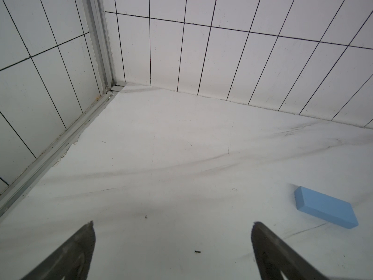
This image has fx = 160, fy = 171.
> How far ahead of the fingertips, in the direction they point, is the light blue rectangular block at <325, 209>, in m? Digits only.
0.076
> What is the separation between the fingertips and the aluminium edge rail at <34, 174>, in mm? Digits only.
277
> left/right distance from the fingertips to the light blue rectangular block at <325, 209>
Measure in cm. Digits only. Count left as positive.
-20.0
